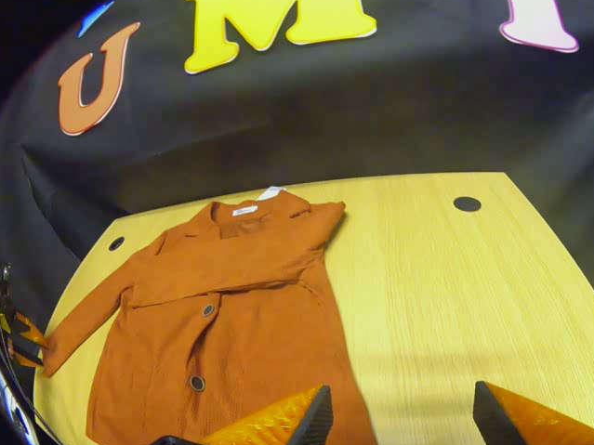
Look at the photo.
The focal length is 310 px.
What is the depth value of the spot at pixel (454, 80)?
17.6 in
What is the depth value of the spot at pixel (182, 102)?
21.5 in
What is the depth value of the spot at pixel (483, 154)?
21.6 in
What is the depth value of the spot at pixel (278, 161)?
25.8 in
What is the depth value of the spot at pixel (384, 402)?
9.9 in
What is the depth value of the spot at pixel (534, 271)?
13.1 in
